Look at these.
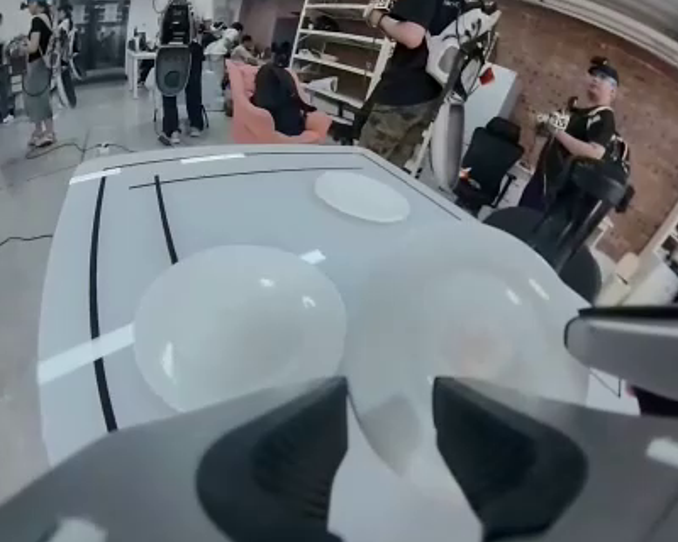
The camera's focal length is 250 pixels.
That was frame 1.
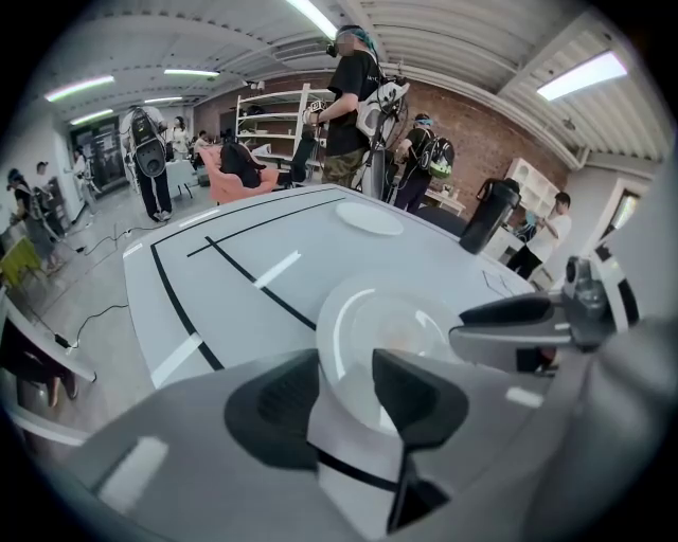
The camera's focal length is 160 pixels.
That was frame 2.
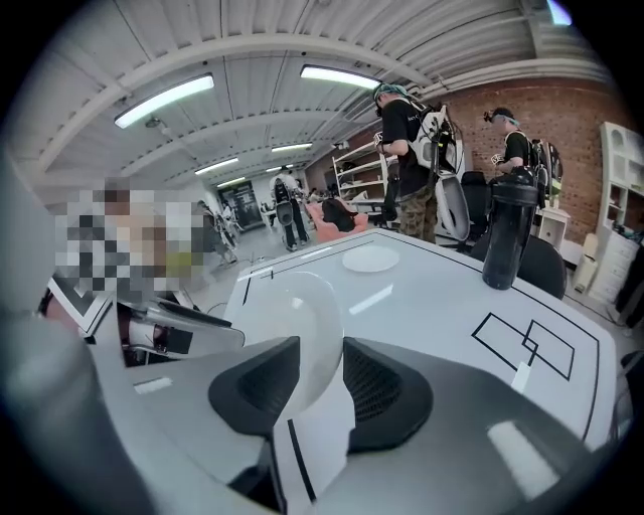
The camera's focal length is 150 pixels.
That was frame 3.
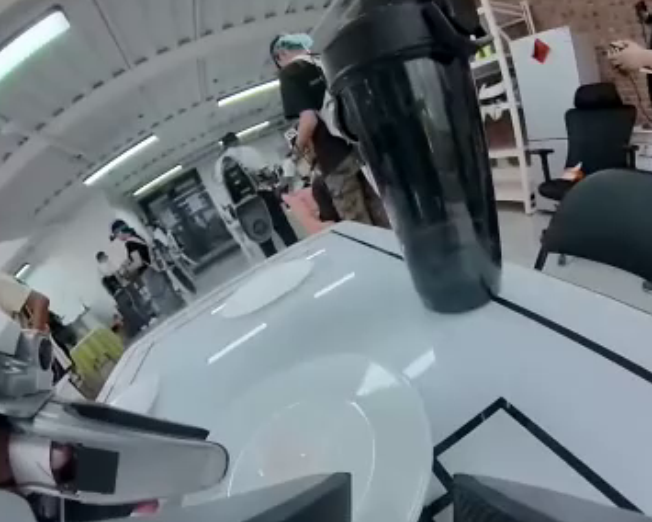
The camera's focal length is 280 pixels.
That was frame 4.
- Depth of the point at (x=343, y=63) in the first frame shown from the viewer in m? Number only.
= 3.217
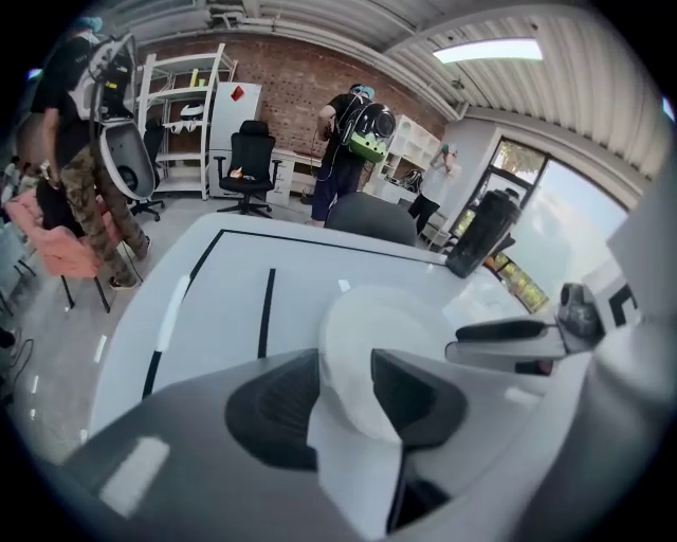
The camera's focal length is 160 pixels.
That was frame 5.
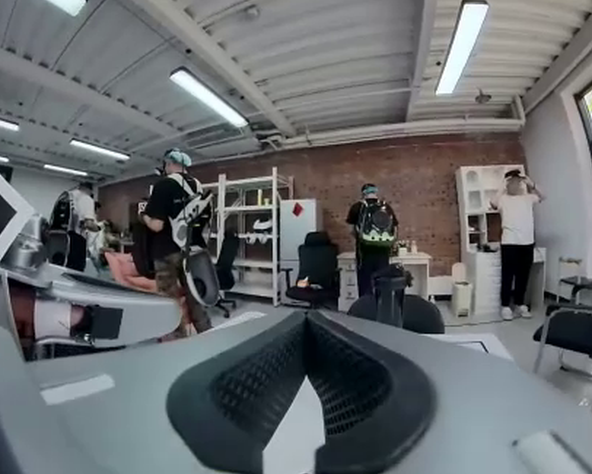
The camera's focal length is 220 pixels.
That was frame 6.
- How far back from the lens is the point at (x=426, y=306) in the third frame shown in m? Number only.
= 0.214
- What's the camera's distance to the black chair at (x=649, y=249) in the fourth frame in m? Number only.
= 0.258
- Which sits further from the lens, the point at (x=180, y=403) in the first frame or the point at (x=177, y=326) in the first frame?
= point at (x=177, y=326) in the first frame
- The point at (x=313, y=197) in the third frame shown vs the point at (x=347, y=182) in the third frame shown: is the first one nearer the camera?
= no
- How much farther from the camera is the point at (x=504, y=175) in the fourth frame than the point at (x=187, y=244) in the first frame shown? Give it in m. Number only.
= 2.647
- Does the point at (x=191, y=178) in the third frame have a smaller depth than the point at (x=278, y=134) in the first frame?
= no
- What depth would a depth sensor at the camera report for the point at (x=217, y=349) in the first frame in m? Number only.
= 0.174
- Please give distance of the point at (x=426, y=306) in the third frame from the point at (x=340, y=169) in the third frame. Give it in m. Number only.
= 4.773
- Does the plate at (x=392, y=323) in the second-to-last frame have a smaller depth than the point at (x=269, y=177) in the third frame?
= yes
